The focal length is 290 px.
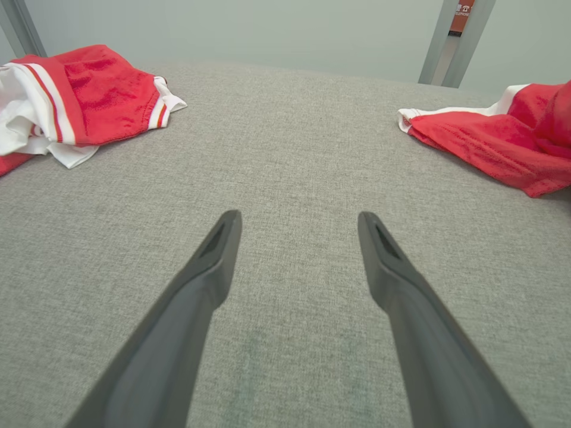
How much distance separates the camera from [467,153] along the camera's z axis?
0.751ft

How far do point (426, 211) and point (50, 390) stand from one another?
237 mm

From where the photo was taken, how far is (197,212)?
0.20 metres

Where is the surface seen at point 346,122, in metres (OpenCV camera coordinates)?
(0.060, -0.090, 0.281)

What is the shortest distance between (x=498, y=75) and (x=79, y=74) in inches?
30.85

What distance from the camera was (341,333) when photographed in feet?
0.50

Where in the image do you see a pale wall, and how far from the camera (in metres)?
(267, 29), 0.626 metres

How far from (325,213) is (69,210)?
176 millimetres

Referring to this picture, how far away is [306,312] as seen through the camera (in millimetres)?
157

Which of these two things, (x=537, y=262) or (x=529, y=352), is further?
(x=537, y=262)

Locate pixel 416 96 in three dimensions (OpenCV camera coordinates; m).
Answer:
(0.157, -0.142, 0.341)

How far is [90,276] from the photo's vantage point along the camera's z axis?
0.549ft

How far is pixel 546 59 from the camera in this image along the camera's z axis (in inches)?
22.99

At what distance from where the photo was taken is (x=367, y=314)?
0.515 ft

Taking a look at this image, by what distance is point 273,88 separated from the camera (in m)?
0.34

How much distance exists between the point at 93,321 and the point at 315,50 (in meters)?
0.67

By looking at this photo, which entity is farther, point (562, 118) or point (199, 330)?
point (562, 118)
